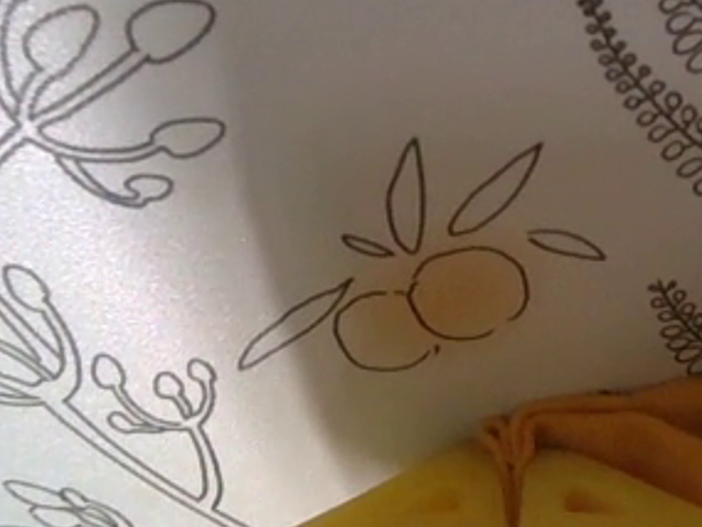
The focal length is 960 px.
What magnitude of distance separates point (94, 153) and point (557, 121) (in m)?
0.034

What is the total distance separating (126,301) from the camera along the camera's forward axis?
0.081 meters

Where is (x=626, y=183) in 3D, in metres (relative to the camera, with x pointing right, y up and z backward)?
(0.022, 0.006, -0.073)

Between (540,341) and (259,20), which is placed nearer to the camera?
(259,20)

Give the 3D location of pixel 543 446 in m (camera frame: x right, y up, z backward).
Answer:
(0.018, -0.017, -0.091)

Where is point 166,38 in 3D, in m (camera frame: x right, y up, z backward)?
(-0.012, 0.015, -0.065)

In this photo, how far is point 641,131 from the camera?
70 millimetres

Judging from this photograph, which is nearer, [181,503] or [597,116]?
[597,116]

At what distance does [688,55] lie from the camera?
6.5cm

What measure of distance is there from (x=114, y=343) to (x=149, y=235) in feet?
0.040

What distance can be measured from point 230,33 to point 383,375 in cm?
3.6

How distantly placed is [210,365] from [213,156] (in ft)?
0.072

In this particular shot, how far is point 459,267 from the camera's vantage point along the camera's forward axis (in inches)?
3.11

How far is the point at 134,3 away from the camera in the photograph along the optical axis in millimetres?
63

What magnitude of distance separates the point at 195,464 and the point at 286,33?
4.6 cm

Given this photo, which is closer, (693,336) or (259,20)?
(259,20)

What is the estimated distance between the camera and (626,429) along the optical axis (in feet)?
0.293

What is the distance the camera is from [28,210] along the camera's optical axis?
2.96 inches

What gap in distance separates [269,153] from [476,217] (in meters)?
0.017

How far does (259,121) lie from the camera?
70mm

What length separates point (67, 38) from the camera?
65mm
